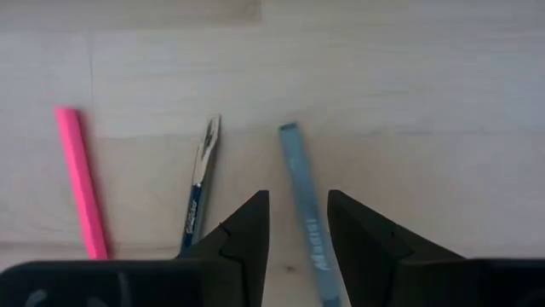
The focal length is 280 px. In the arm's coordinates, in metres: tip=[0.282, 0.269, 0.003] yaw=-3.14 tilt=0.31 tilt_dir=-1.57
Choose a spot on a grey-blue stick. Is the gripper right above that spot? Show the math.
Grey-blue stick: at (300, 196)
Where the gripper would land: (298, 199)
Offset right in the image ≈ 0.000 m
Offset up in the image ≈ 0.002 m
Image right, in the arm's axes = (cos(yaw), sin(yaw)) = (cos(-3.14), sin(-3.14)) = (-1.000, -0.002)
Image up, in the arm's axes = (-sin(yaw), cos(yaw)) = (0.002, -1.000)
Move = offset right · image right + offset up · image up = 0.000 · (-1.000, -0.002) + 0.002 · (0.002, -1.000) = (0.000, -0.002) m
Goal = tip + move = (0.282, 0.269) + (0.000, -0.002) = (0.282, 0.267) m
Length of the move = √(0.000² + (-0.002)²) = 0.002 m
Lined up (within 0.02 m)? 0.002 < 0.02, so yes
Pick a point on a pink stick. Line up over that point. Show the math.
Pink stick: at (81, 182)
Where the gripper would land: (298, 199)
Offset right in the image ≈ -0.094 m
Offset up in the image ≈ 0.007 m
Image right, in the arm's axes = (cos(yaw), sin(yaw)) = (cos(-3.14), sin(-3.14)) = (-1.000, -0.002)
Image up, in the arm's axes = (-sin(yaw), cos(yaw)) = (0.002, -1.000)
Move = offset right · image right + offset up · image up = -0.094 · (-1.000, -0.002) + 0.007 · (0.002, -1.000) = (0.094, -0.007) m
Goal = tip + move = (0.282, 0.269) + (0.094, -0.007) = (0.376, 0.262) m
Length of the move = √(0.094² + (-0.007)²) = 0.094 m
Lined up before the move (within 0.02 m)? 0.094 ≥ 0.02, so no
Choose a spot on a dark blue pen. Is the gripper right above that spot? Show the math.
Dark blue pen: at (200, 182)
Where the gripper would land: (298, 199)
Offset right in the image ≈ -0.043 m
Offset up in the image ≈ 0.007 m
Image right, in the arm's axes = (cos(yaw), sin(yaw)) = (cos(-3.14), sin(-3.14)) = (-1.000, -0.002)
Image up, in the arm's axes = (-sin(yaw), cos(yaw)) = (0.002, -1.000)
Move = offset right · image right + offset up · image up = -0.043 · (-1.000, -0.002) + 0.007 · (0.002, -1.000) = (0.043, -0.007) m
Goal = tip + move = (0.282, 0.269) + (0.043, -0.007) = (0.325, 0.262) m
Length of the move = √(0.043² + (-0.007)²) = 0.044 m
Lined up (within 0.02 m)? 0.044 ≥ 0.02, so no
